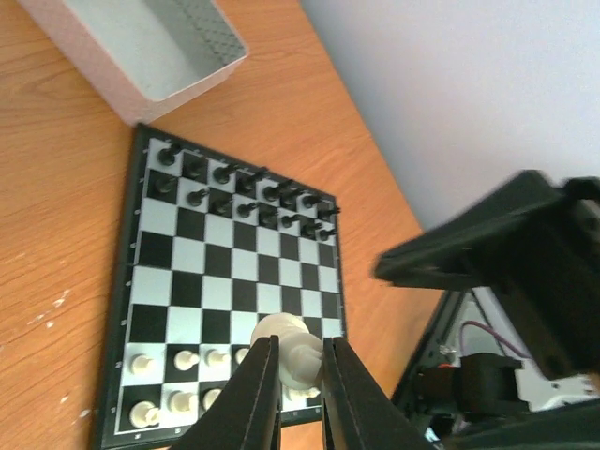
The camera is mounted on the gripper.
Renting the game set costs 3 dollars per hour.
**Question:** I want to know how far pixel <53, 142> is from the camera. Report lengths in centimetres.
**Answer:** The camera sees pixel <53, 142> at a depth of 31 cm.

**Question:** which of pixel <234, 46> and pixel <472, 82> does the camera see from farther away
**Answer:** Of pixel <234, 46> and pixel <472, 82>, the more remote from the camera is pixel <472, 82>.

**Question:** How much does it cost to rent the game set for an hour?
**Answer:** It costs 3 dollars per hour.

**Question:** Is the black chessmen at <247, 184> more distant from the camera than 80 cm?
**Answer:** no

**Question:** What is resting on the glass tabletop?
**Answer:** The tabletop isn't glass; it looks like wood with an orange-brown grain.

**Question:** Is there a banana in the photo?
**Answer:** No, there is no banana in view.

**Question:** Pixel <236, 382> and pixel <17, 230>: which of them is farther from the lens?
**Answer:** Depth comparison of pixel <236, 382> and pixel <17, 230>: the farther is pixel <17, 230>.

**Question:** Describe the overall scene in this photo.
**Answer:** A chessboard set with dark and pale pieces lies on an orange-brown wooden surface, with part of a pale open container near the top left. Black gripper fingers reach in from the bottom, holding a pale object over the board. More dark equipment and some cables are visible on the right, beside a plain pale surface.

